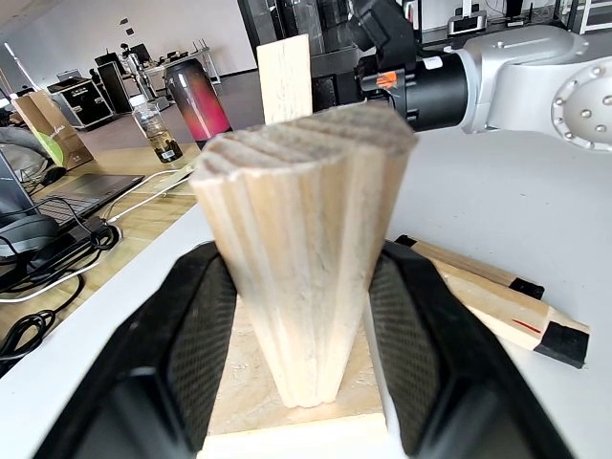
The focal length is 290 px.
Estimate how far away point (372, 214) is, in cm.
6.9
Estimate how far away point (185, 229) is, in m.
0.453
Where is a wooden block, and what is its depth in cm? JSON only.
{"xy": [296, 195], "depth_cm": 6.4}
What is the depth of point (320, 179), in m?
0.062
